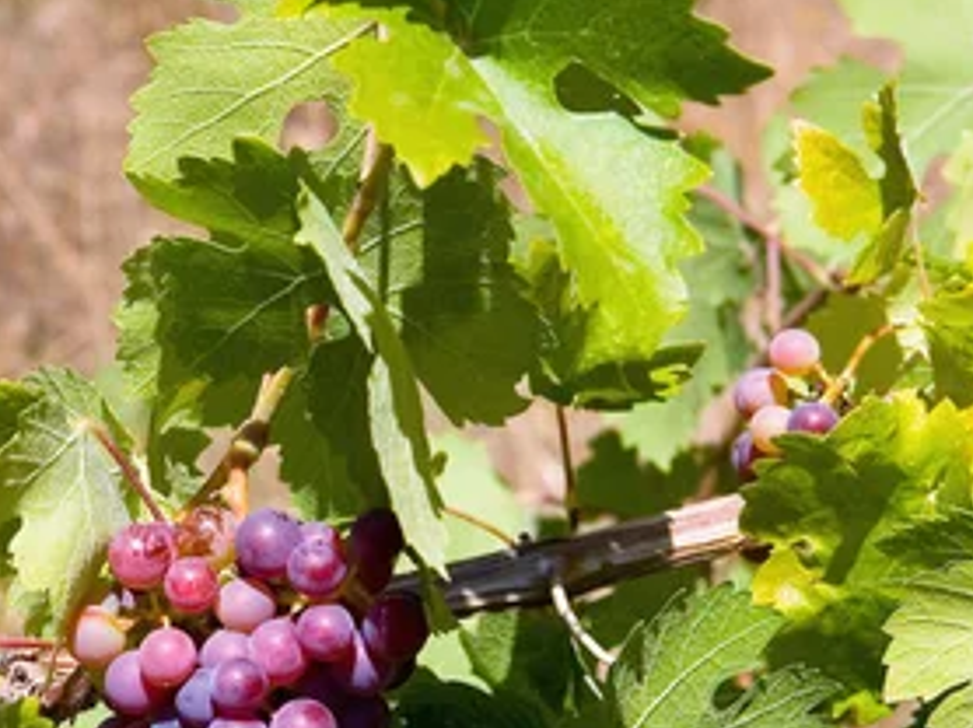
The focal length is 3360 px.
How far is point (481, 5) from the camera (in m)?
0.755
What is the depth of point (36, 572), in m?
0.788
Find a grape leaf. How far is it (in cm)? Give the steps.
Pixel: (36, 484)
Endpoints: (15, 383), (61, 628)
Size in pixels = √((61 - 15)² + (628 - 383)²) = 249 px
True size ≈ 5.9 cm
Depth = focal length · true size / size in pixels = 3360 · 5.9 / 249 = 79.6 cm
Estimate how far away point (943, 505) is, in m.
0.805
